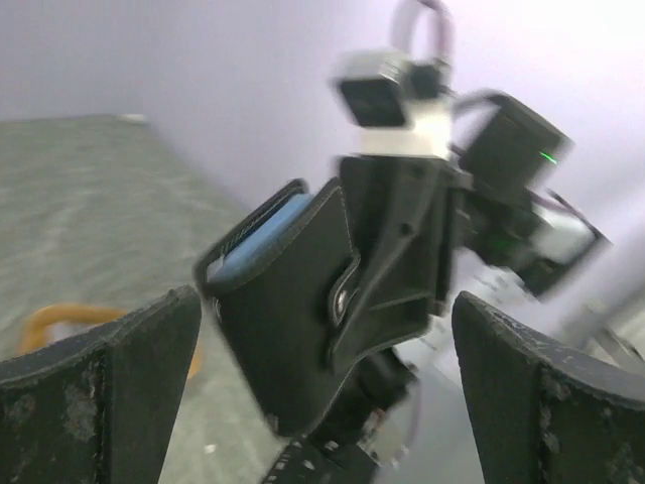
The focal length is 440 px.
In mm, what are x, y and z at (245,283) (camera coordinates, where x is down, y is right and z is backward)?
(15, -28, -162)

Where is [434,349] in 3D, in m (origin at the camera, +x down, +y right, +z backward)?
(0.148, 0.156, -0.593)

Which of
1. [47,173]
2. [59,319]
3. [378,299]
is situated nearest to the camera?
[378,299]

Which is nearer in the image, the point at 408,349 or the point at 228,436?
the point at 228,436

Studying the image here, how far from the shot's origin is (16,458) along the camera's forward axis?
0.07 meters

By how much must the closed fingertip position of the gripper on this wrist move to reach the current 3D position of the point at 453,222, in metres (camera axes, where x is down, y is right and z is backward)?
(-0.030, 0.075, -0.101)

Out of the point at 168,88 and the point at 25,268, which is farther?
the point at 168,88

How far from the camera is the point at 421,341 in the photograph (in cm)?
58.2

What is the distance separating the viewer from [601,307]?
784 mm

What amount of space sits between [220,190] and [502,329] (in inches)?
35.91

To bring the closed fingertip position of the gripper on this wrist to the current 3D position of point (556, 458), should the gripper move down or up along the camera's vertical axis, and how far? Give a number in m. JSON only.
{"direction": "down", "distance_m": 0.020}

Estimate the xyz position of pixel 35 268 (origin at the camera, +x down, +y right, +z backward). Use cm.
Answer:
(3.5, -37.8, -58.8)

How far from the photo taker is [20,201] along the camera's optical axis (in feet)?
2.15

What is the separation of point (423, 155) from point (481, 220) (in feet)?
0.38

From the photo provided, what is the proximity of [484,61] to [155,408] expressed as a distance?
77.2cm

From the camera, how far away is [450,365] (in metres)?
0.90

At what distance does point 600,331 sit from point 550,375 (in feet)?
2.66

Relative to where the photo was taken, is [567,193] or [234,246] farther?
[567,193]

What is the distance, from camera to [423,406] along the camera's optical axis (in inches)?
30.89

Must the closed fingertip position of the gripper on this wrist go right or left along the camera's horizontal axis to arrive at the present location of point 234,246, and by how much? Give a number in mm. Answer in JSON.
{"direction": "left", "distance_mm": 36}

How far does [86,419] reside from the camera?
0.277 ft

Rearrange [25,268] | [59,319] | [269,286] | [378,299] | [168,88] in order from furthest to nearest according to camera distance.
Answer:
1. [168,88]
2. [25,268]
3. [59,319]
4. [378,299]
5. [269,286]

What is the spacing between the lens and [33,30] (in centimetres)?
70.6

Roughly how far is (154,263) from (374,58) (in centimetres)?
55.7

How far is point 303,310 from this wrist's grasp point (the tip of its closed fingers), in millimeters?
39

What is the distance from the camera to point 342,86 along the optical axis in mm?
262

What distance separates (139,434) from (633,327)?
0.86 metres
